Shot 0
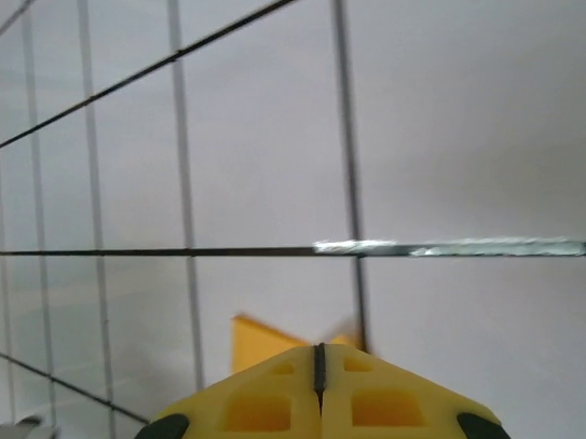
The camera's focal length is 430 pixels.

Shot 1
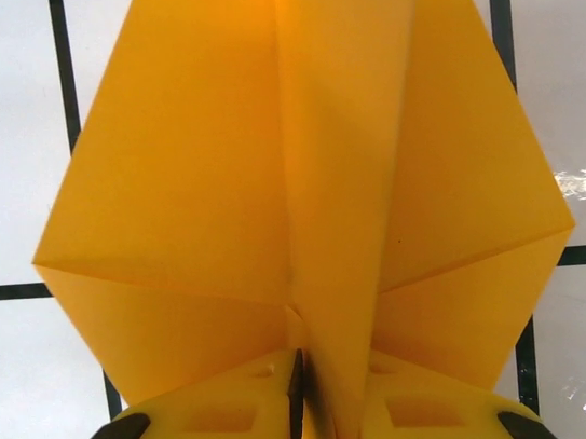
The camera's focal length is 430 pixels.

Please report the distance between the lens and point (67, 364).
11.5 cm.
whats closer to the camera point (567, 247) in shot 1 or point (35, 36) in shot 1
Point (567, 247) in shot 1.
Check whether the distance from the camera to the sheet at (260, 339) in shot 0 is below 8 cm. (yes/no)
No.
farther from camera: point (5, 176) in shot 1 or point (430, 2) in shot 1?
Point (5, 176) in shot 1.
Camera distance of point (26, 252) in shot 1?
11.5 cm.
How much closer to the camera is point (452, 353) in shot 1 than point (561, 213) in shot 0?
2.2 cm.
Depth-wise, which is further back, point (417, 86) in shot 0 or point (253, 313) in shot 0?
Point (253, 313) in shot 0.
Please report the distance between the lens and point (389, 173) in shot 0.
14.2 cm.
